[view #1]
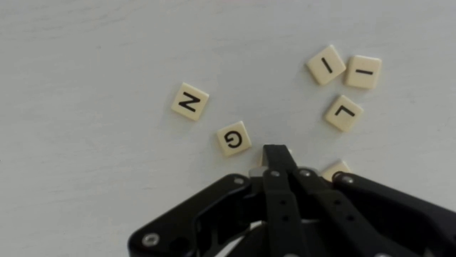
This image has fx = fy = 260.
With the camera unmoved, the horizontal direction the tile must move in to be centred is left.
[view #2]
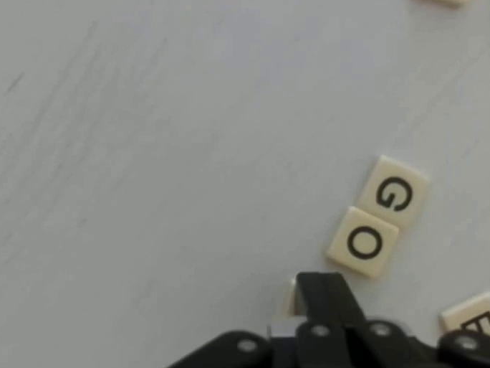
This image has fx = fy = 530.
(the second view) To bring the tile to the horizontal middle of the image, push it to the left.
